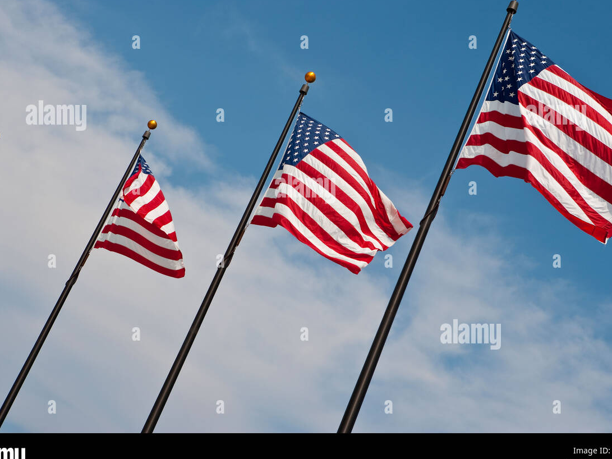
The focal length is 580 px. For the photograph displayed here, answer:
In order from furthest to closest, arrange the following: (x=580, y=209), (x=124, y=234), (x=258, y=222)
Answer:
(x=124, y=234), (x=258, y=222), (x=580, y=209)

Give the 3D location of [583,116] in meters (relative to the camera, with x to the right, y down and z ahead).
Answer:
(5.33, -2.16, 11.13)

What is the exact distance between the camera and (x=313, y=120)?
14748 millimetres

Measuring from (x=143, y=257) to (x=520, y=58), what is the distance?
10322 millimetres

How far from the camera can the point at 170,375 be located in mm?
12114

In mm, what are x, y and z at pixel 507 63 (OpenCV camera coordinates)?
(4015, -3297, 11506)

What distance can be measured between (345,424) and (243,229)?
6.03 meters

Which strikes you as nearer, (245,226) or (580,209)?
(580,209)

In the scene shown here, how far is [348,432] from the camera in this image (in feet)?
27.1

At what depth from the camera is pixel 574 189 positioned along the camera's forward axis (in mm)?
10720

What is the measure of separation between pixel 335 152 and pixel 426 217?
184 inches

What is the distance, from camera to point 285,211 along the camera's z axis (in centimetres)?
1292

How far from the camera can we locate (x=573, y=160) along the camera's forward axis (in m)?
10.9

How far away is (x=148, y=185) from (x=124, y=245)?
68.6 inches

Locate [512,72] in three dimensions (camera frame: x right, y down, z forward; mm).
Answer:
(4046, -3085, 11347)

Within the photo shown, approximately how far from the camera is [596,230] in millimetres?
10497

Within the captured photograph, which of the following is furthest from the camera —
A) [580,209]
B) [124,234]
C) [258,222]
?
[124,234]

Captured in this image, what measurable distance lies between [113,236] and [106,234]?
312 mm

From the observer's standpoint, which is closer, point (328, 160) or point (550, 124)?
point (550, 124)

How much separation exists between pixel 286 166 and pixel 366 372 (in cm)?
626

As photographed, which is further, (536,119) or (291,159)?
(291,159)

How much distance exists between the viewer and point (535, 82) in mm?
11290

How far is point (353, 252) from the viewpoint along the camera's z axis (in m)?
12.9
